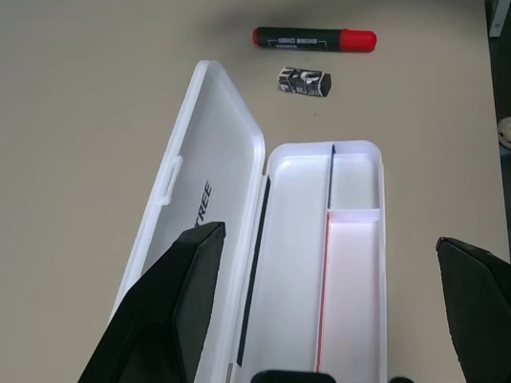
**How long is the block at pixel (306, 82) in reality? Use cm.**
Roughly 4.8 centimeters

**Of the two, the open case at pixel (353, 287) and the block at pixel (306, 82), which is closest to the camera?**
The open case

